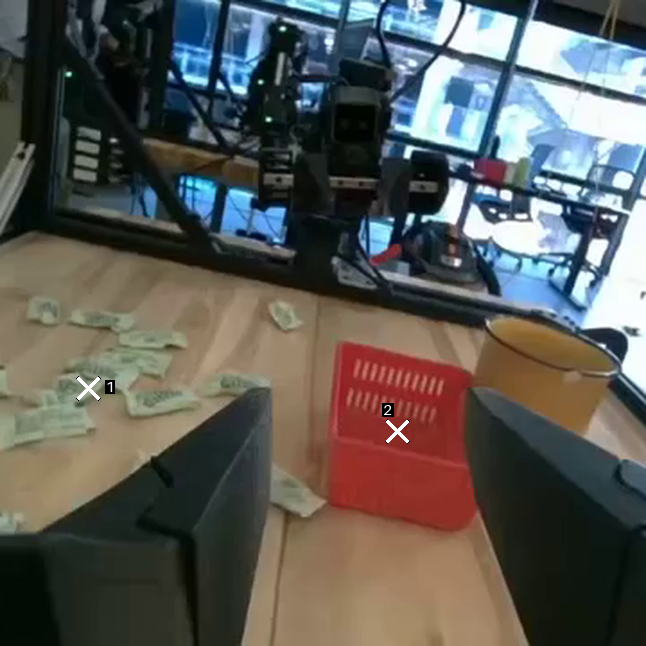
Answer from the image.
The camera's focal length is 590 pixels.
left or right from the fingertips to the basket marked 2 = right
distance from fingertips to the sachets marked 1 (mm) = 363
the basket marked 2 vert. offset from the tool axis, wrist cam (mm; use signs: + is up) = -193
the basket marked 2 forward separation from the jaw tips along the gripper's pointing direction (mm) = 312
